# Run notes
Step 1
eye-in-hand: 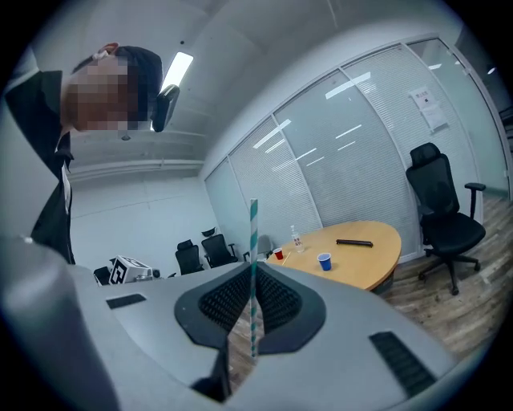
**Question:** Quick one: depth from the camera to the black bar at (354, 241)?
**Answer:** 0.63 meters, roughly.

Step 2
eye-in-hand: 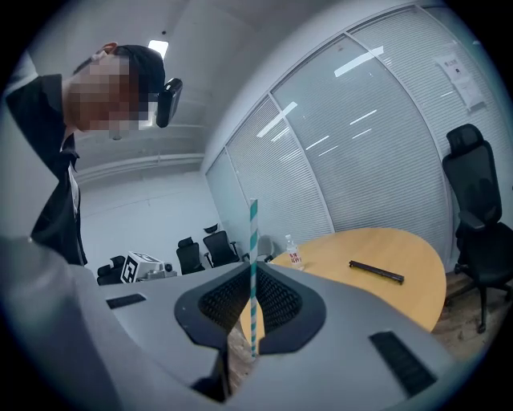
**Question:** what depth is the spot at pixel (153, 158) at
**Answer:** About 1.81 meters from the camera.

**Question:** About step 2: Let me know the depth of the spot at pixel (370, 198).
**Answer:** I'd estimate 0.79 meters.

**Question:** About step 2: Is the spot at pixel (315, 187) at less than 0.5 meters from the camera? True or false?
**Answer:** False

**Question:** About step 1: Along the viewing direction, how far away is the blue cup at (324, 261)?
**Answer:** It's 0.54 meters away.

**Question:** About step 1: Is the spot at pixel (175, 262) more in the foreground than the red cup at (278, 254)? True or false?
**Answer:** False

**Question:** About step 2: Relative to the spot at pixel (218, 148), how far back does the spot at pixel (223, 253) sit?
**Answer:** Around 0.34 meters deeper.

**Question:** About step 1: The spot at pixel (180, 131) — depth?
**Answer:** Looks like 1.86 meters.

